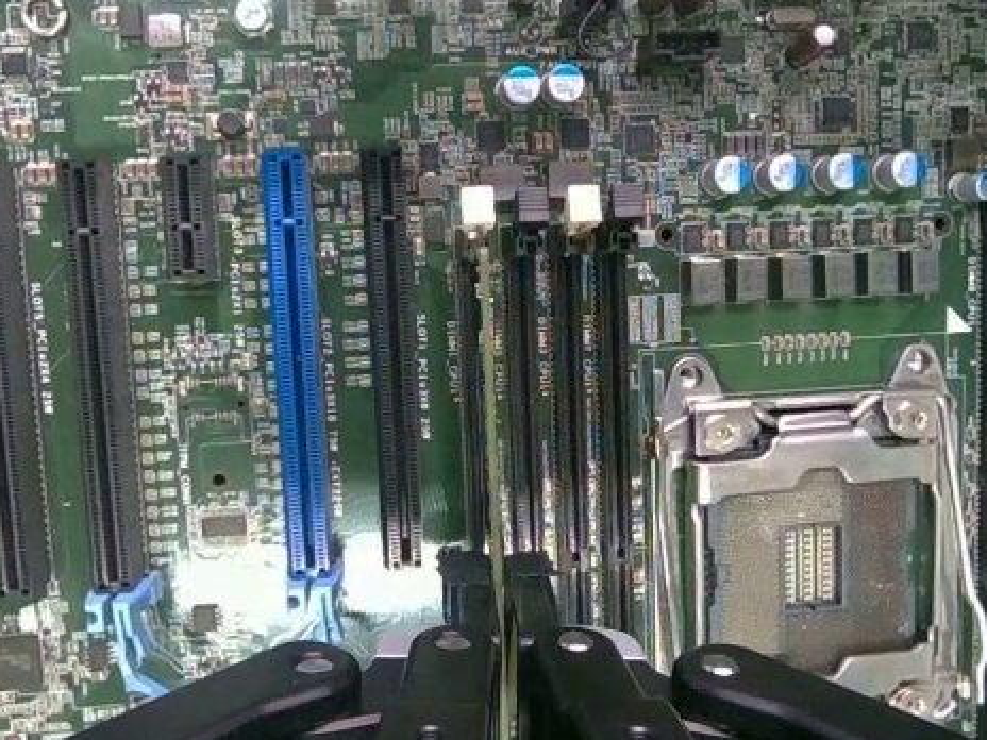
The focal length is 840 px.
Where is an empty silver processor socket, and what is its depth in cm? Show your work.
Pixel: (809, 547)
Opposite edges: (651, 532), (966, 532)
Size in pixels = 966 - 651 = 315 px
Actual size ~ 7.7 cm
Distance = focal length * actual size / size in pixels = 840 * 7.7 / 315 = 20.5 cm
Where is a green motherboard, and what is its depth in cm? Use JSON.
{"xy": [215, 69], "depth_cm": 17.8}
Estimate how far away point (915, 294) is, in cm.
19.7
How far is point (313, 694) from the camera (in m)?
0.093
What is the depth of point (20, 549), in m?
0.177
